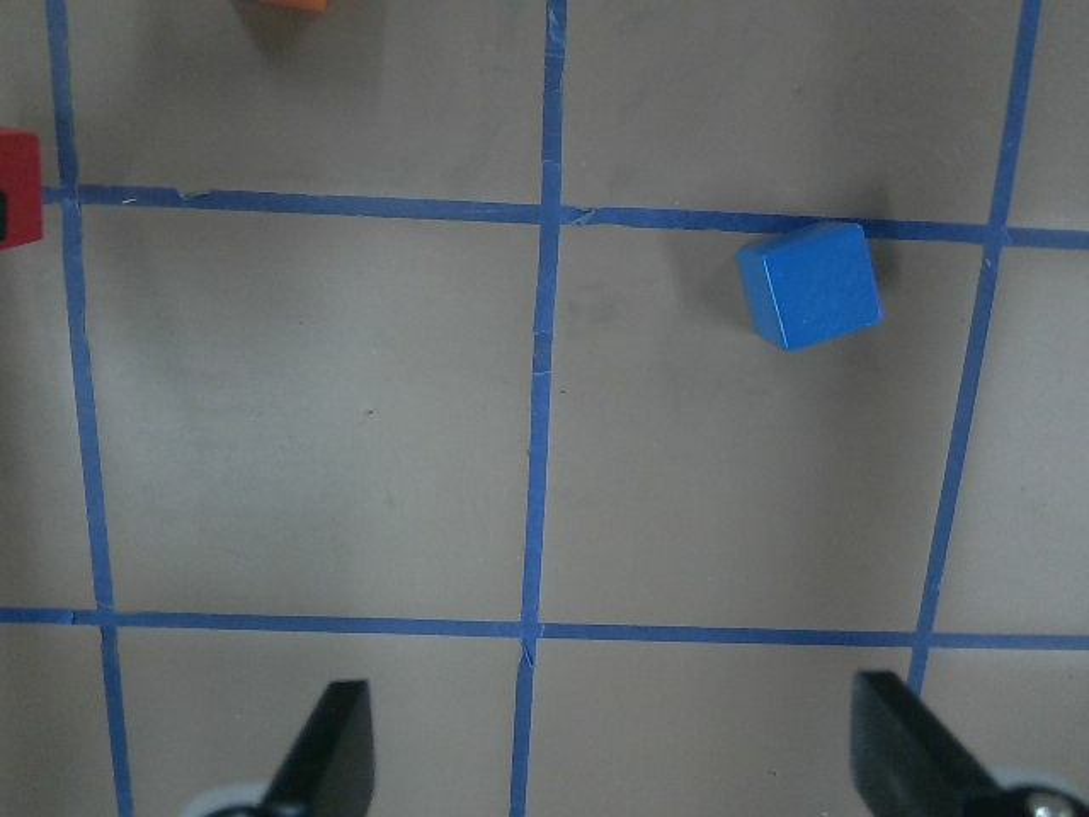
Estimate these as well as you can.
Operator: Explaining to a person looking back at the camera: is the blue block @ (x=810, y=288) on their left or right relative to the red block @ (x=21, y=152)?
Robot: left
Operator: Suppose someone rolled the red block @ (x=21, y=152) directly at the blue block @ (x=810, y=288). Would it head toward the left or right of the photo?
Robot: right
